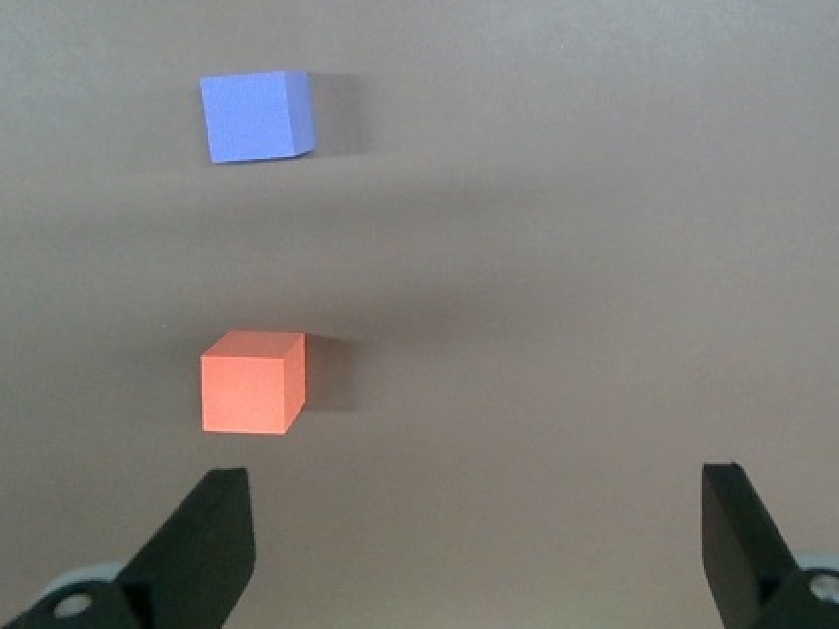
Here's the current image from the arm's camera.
**If pixel rows were numbered from the bottom of the photo upward, which of the orange block at [252, 368] or the blue block at [256, 110] would sit on a higher-numbered row?**
the blue block

**If the image is revealed gradually from the bottom up, which of the blue block at [256, 110] or the orange block at [252, 368] appears last?**
the blue block

